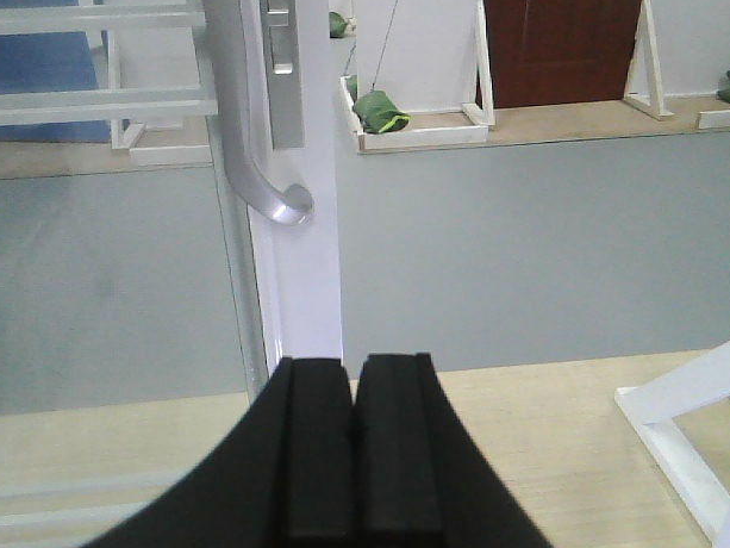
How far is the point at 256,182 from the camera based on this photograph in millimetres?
450

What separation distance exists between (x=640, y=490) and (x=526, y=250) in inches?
37.16

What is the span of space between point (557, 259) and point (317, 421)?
1.94 m

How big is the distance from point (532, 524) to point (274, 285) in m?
0.49

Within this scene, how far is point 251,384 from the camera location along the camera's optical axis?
62.5 centimetres

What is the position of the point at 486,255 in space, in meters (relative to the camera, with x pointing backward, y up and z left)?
(-1.949, 0.061, -0.400)

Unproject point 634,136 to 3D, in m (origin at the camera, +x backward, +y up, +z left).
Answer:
(-2.851, 0.663, -1.292)

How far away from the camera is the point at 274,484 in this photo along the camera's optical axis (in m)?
0.08

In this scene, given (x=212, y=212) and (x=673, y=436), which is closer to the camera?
(x=212, y=212)

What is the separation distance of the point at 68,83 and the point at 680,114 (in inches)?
128.41

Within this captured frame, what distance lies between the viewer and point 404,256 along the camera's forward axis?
6.424 feet

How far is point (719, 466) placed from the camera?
47.36 inches

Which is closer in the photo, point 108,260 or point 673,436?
point 108,260

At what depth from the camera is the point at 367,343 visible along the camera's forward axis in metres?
1.57

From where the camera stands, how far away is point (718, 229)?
206.9 cm

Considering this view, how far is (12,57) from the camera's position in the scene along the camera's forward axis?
447 millimetres

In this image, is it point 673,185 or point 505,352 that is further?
point 673,185
